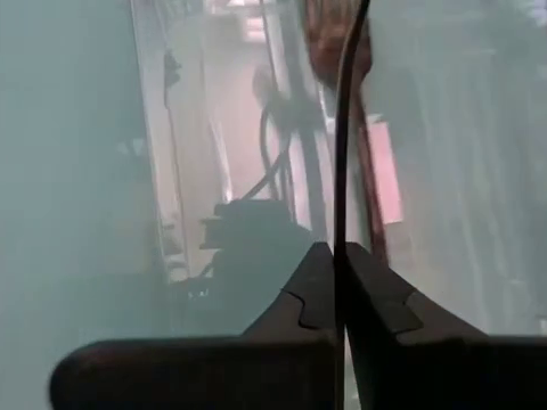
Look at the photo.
<question>The thin black utensil seen at (x=340, y=171) is how far from the camera, in centimeters?</question>
<answer>approx. 14.7 cm</answer>
<question>Distance, the thin black utensil seen at (x=340, y=171) to pixel (x=384, y=259), in centimeters?</question>
<answer>approx. 3.9 cm</answer>
<question>distance pixel (x=226, y=116) and pixel (x=209, y=305)
Answer in centimeters.</question>
<answer>approx. 7.2 cm</answer>
<question>Where along the depth axis is pixel (x=320, y=196), counting from the camera, in centimeters?</question>
<answer>approx. 14.5 cm</answer>
<question>I'd like to know the distance between pixel (x=320, y=196) and pixel (x=78, y=152). Answer in centimeters.</question>
<answer>approx. 9.1 cm</answer>
<question>I'd like the distance from the camera to pixel (x=78, y=152). Answer in centimeters.</question>
<answer>approx. 13.9 cm</answer>
<question>I need the actual distance from pixel (x=7, y=141) to pixel (x=99, y=128), not the on-screen one. Answer in centimeters.</question>
<answer>approx. 3.1 cm</answer>
<question>What is the distance between the camera and pixel (x=226, y=116), in centimeters?</question>
<answer>approx. 14.5 cm</answer>
